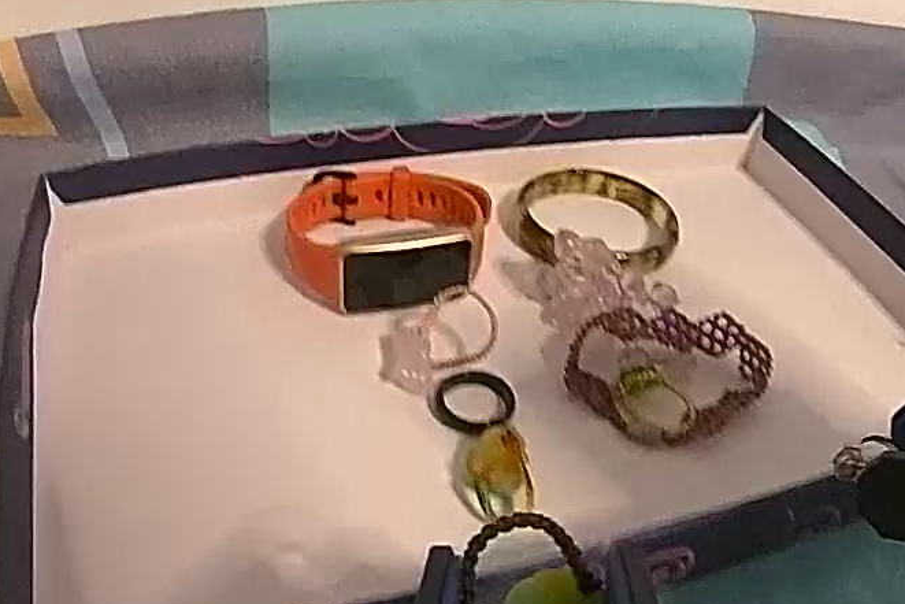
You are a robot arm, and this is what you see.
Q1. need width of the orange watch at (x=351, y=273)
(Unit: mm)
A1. 62 millimetres

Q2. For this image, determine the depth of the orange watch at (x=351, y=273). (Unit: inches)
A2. 9.7 inches

